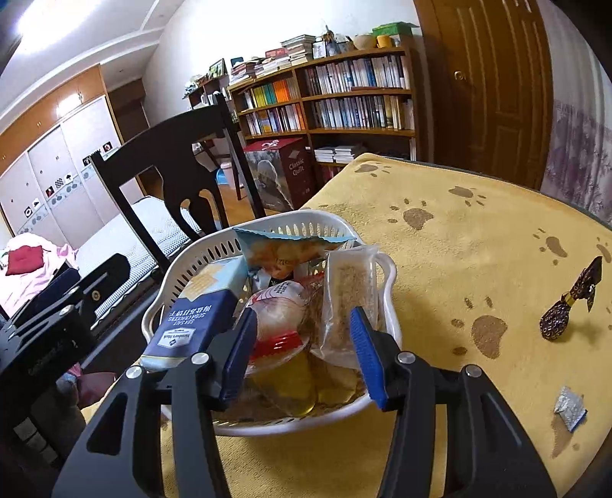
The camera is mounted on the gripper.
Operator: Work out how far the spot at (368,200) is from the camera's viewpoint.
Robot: Somewhere near 32.0 cm.
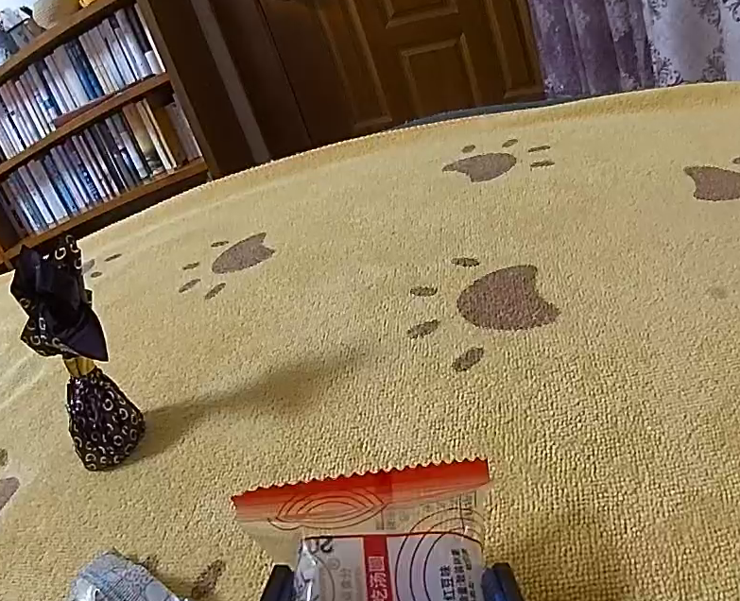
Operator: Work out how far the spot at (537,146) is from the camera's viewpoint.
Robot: Somewhere near 34.0 cm.
